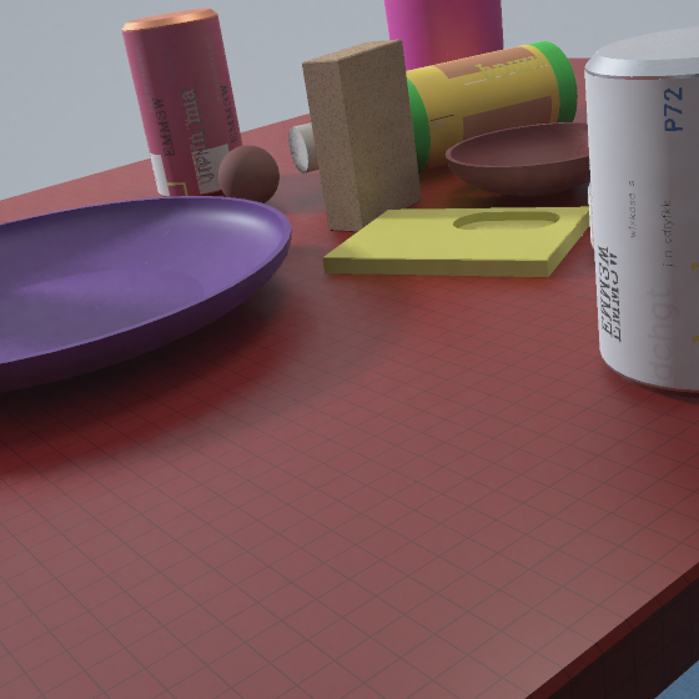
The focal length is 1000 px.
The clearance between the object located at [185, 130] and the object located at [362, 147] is 0.133 metres.
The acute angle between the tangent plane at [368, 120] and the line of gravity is 0°.
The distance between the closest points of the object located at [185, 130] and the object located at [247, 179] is 0.028 metres.
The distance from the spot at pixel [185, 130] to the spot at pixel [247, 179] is 0.076 metres.
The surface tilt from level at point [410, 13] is 89°.
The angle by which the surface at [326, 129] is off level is 90°.
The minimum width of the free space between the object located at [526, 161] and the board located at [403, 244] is 0.020 metres.
